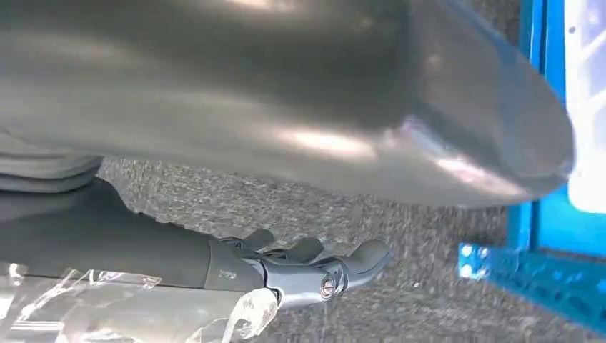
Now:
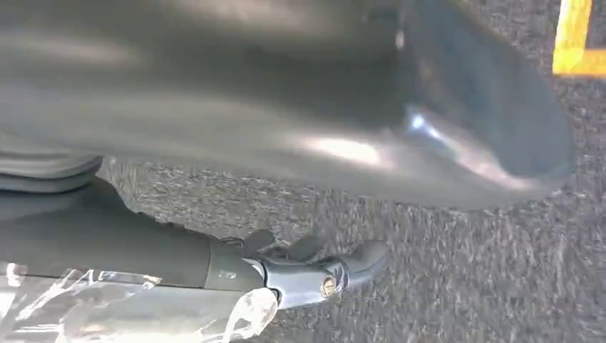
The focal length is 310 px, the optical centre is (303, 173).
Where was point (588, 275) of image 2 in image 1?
out of view
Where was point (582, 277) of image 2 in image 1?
out of view
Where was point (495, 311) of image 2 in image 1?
out of view
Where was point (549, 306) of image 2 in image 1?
out of view
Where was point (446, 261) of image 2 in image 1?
out of view
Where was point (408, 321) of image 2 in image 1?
out of view
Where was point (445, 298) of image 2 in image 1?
out of view
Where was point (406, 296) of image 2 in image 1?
out of view
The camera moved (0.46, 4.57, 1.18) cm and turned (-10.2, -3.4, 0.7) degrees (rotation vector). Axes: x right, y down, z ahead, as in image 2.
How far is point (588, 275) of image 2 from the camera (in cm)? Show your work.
Same point in image 1: out of view, so can't triangulate
Estimated depth ~ 43.9 cm
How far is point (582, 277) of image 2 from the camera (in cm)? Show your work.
Same point in image 1: out of view, so can't triangulate
Estimated depth ~ 44.2 cm
